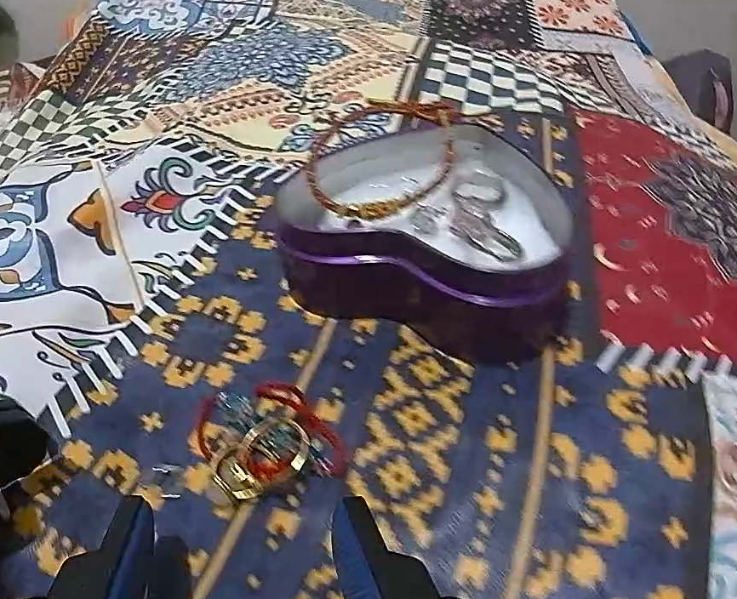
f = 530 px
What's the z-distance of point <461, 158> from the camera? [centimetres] 20.1
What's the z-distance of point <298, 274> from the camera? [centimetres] 17.3
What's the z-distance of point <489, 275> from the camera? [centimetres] 14.0
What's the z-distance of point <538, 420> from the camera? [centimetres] 13.9
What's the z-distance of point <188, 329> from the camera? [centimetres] 17.6
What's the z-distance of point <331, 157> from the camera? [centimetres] 19.7
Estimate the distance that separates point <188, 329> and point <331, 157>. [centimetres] 8.4
